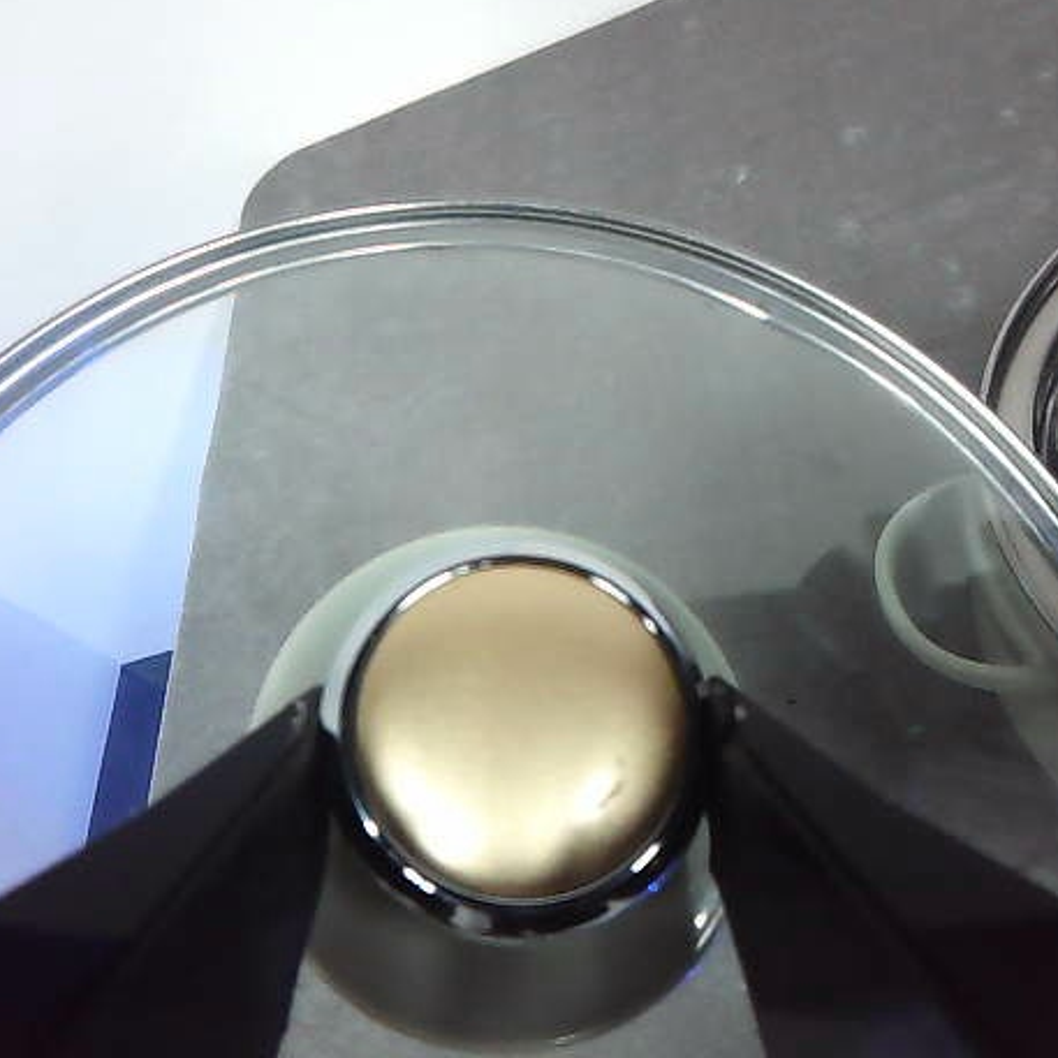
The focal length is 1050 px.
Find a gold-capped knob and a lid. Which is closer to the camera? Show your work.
Gold-capped knob: at (524, 711), depth ≈ 11.4 cm
Lid: at (158, 519), depth ≈ 103.0 cm
Comparison: 11.4 < 103.0
Closer to the camera: gold-capped knob
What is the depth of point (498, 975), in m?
0.12
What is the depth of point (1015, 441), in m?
0.17
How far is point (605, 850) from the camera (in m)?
0.11
